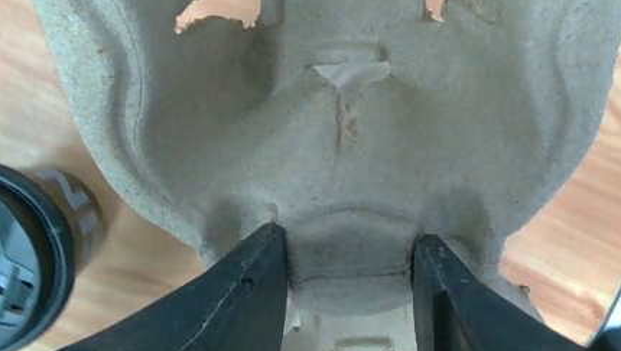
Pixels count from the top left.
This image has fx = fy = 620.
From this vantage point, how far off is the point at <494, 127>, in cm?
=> 13.3 centimetres
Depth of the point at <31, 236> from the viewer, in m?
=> 0.271 metres
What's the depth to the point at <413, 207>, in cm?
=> 13.7 centimetres
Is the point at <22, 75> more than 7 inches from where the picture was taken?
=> Yes
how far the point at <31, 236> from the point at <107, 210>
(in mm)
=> 106 millimetres
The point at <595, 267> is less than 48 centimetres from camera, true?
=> Yes
